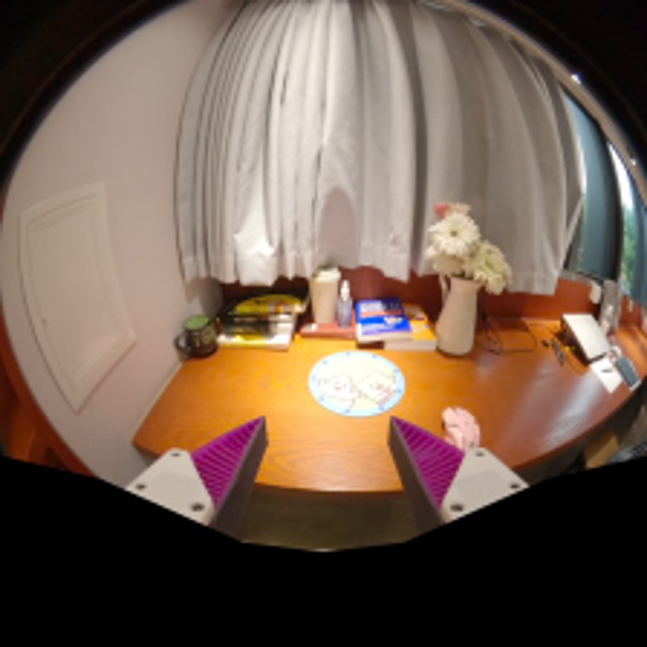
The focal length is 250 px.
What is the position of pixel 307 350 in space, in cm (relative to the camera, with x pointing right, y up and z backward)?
(-4.4, -7.6, -67.5)

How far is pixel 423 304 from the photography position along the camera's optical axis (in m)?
0.820

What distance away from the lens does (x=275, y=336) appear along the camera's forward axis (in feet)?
2.271

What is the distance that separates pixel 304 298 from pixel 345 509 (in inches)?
35.94

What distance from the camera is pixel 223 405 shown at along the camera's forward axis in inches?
19.74

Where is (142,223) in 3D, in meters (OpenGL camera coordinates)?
(-0.411, 0.224, -0.428)

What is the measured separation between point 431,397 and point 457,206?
1.469 feet

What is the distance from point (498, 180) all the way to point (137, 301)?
1.025 metres

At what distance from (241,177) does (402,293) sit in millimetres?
601

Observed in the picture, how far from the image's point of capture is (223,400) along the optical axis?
1.699 feet

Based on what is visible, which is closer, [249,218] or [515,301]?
[249,218]

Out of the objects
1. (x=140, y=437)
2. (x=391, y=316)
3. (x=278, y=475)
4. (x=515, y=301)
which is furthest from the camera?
(x=515, y=301)

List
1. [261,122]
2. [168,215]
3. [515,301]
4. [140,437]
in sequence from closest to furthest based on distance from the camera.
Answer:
[140,437] < [261,122] < [168,215] < [515,301]

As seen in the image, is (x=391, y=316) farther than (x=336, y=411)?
Yes

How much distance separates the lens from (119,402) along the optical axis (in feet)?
1.229

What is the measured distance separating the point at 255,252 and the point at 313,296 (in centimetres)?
21.8

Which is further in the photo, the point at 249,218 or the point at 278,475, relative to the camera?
the point at 249,218

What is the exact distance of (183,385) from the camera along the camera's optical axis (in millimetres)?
551

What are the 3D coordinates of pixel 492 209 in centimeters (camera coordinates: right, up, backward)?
(52.8, 35.5, -59.9)

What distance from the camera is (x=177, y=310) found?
0.607 metres

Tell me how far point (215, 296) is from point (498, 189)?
3.262ft

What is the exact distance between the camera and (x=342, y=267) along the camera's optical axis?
2.363 feet

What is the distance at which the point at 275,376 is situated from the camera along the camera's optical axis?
58.8 centimetres
